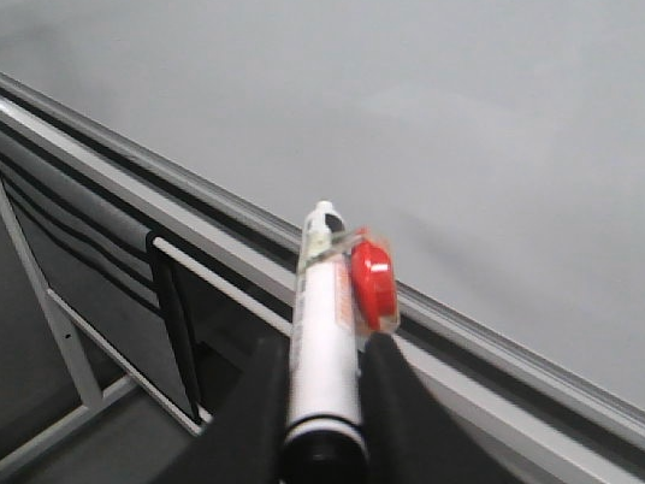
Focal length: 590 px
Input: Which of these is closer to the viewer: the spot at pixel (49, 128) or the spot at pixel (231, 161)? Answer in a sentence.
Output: Out of the spot at pixel (49, 128) and the spot at pixel (231, 161), closest to the camera is the spot at pixel (231, 161).
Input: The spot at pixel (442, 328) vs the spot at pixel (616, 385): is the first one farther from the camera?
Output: Yes
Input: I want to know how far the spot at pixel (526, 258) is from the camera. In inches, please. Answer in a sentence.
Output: In camera coordinates, the spot at pixel (526, 258) has a depth of 10.2 in.
